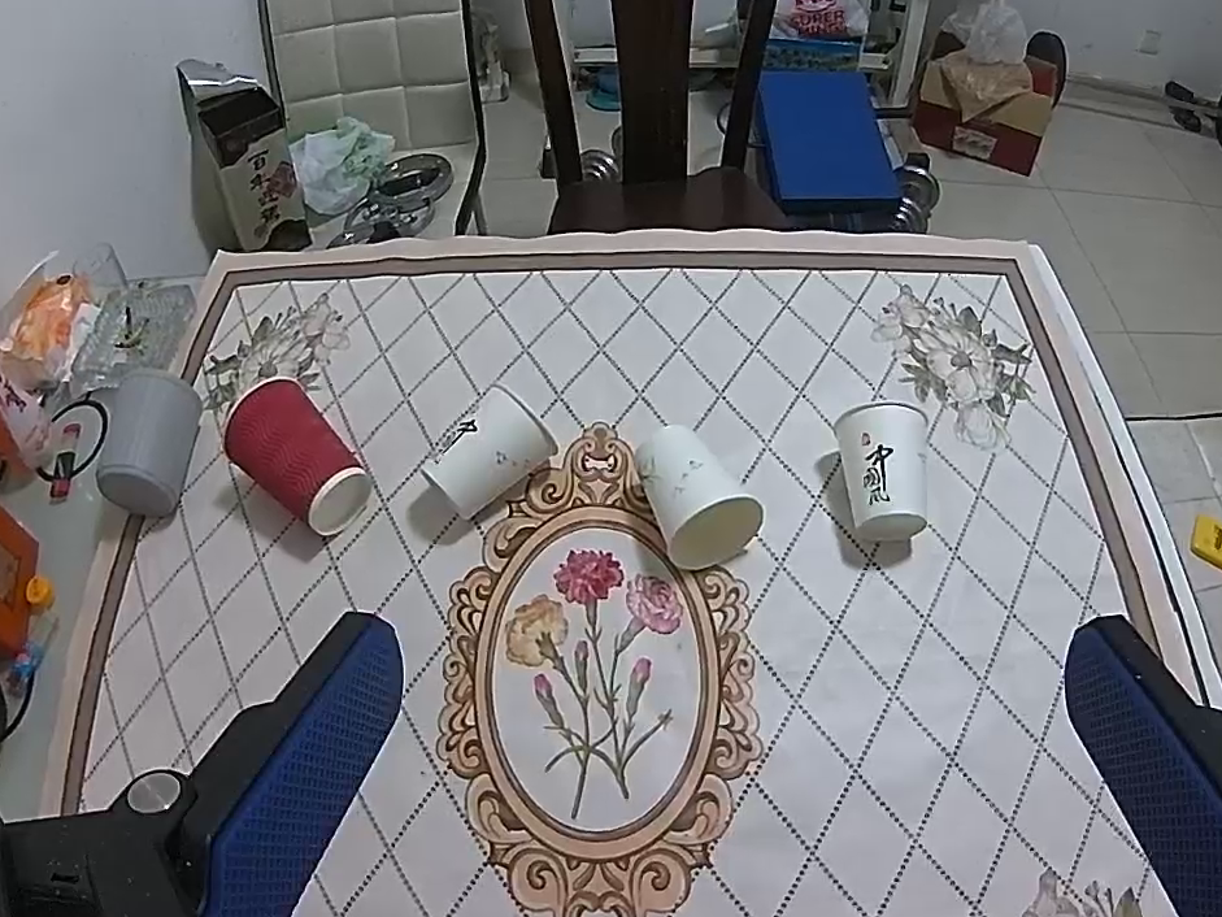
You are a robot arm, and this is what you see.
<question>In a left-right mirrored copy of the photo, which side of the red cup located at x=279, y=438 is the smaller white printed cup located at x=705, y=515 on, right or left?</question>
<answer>left</answer>
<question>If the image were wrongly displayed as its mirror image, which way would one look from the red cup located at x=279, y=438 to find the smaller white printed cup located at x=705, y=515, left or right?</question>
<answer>left</answer>
